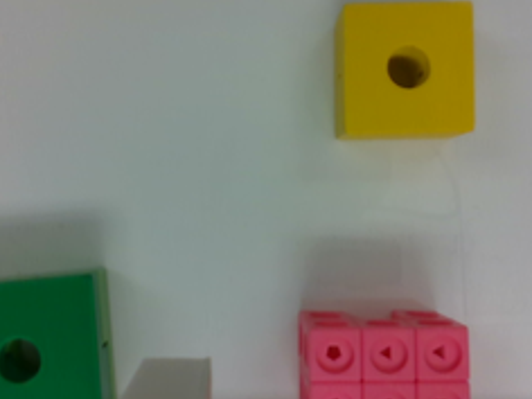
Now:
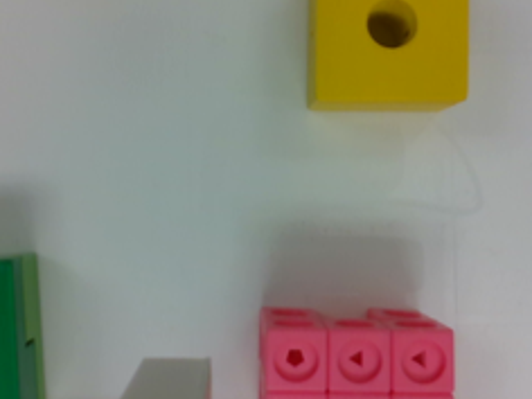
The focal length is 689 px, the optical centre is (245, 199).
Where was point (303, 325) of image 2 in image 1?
[339, 325]
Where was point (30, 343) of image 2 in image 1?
[105, 345]
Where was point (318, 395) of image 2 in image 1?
[354, 384]
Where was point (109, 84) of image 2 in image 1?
[165, 121]
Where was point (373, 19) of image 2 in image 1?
[391, 62]
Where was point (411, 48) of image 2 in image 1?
[425, 88]
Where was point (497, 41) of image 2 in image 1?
[498, 77]
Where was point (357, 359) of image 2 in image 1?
[386, 353]
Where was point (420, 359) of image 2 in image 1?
[440, 352]
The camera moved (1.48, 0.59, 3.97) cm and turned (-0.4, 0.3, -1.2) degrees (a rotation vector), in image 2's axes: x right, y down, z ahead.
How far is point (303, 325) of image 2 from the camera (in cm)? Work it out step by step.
In image 1: (339, 325)
Lens distortion: small
Without the rotation = (339, 325) rotated by (0.4, -0.3, 1.2) degrees = (333, 322)
Disparity in x = 333 - 303 = 30 px
Pixels from centre = 333 - 245 = 88 px
Depth = (focal length · move right - pixels from centre · move ahead) / disparity = (689 · 1.48 - 88 · 3.97) / 30 = (1019.72 - 349.36) / 30 = 670.36 / 30 = 22.3 cm
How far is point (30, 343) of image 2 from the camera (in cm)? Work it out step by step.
In image 1: (105, 345)
Lens distortion: small
Without the rotation = (105, 345) rotated by (0.4, -0.3, 1.2) degrees = (98, 337)
Disparity in x = 98 - 30 = 68 px
Pixels from centre = 98 - 245 = -147 px
Depth = (focal length · move right - pixels from centre · move ahead) / disparity = (689 · 1.48 - (-147) · 3.97) / 68 = (1019.72 - (-583.59)) / 68 = 1603.31 / 68 = 23.6 cm
